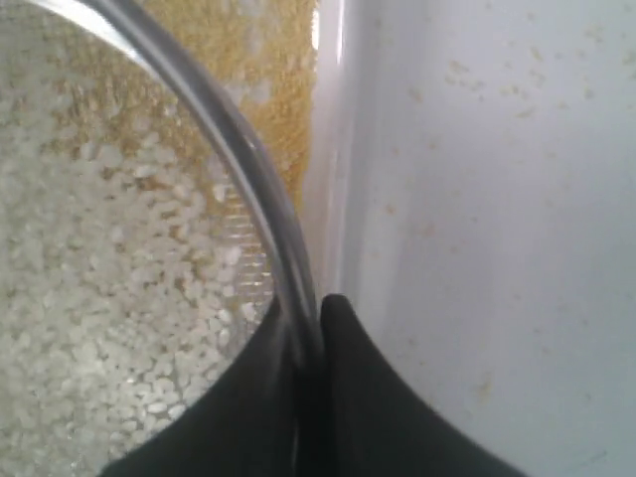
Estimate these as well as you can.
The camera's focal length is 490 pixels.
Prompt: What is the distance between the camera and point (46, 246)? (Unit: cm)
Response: 13.7 centimetres

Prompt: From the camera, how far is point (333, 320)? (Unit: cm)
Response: 10.3 centimetres

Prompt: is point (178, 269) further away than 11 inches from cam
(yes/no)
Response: no

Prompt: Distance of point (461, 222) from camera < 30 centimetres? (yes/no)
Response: yes

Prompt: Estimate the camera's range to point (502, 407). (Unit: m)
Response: 0.176 metres

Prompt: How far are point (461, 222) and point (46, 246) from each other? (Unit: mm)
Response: 128 millimetres

